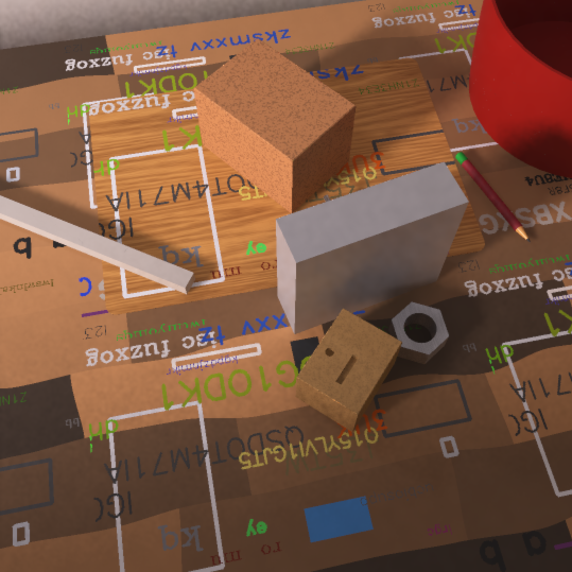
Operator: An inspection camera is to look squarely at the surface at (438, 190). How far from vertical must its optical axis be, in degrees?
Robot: 0
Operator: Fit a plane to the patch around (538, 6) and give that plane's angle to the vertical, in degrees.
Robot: 7
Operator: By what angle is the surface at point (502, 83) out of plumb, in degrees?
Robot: 3
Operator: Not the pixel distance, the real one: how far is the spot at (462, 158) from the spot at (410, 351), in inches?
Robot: 7.7
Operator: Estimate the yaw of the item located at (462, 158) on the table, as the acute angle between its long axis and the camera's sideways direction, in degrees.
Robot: 61
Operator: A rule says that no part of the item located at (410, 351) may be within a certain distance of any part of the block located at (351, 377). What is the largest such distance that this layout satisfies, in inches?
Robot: 0.2
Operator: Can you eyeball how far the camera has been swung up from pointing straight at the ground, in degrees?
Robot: 27
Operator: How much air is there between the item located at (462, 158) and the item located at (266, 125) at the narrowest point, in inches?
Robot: 3.7
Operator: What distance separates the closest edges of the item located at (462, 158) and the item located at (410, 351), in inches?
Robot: 4.3
